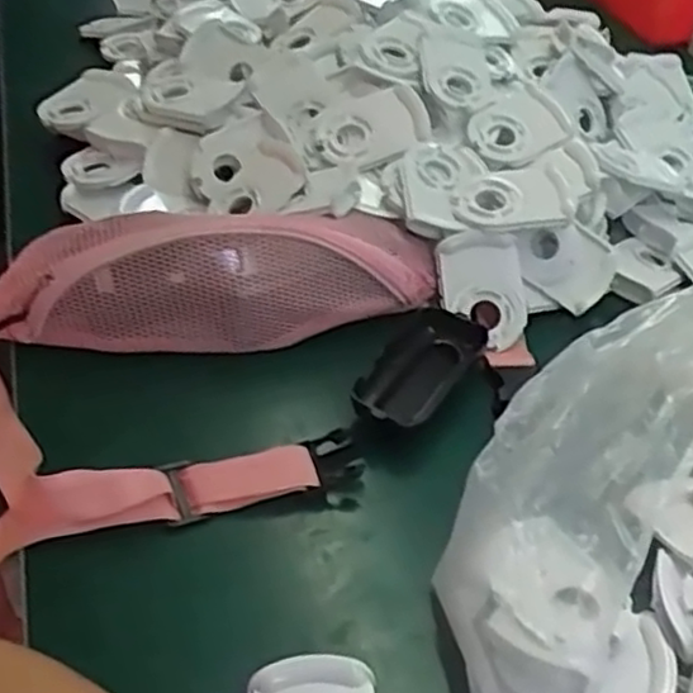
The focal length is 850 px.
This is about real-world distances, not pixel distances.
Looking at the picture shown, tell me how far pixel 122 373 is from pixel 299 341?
0.116 metres

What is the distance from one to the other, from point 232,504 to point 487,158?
1.093ft

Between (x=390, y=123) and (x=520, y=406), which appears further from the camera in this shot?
(x=390, y=123)

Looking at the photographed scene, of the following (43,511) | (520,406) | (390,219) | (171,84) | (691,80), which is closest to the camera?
(43,511)

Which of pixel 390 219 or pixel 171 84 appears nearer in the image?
pixel 390 219

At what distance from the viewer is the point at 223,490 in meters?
0.473

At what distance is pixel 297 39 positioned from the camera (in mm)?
728

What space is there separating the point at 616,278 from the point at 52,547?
0.422 m

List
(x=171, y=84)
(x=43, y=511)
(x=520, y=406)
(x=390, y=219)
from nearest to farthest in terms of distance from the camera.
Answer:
(x=43, y=511) < (x=520, y=406) < (x=390, y=219) < (x=171, y=84)

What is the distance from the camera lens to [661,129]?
731 mm

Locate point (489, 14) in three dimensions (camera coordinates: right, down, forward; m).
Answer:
(0.126, -0.291, 0.748)

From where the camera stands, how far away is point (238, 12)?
0.774 metres

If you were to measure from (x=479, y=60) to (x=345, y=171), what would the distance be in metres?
0.168

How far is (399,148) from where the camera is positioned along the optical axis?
24.54 inches

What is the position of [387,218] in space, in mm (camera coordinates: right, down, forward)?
(29, -91, 608)

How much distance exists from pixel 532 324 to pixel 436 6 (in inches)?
12.24

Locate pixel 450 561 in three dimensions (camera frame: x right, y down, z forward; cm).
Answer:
(5.4, 11.3, 44.7)

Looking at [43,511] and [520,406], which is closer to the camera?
[43,511]

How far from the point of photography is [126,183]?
65.1cm

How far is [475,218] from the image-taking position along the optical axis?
1.965 feet

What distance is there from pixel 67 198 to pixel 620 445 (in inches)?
16.98

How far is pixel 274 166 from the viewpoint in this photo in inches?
24.90

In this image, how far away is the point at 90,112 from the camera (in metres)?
0.684
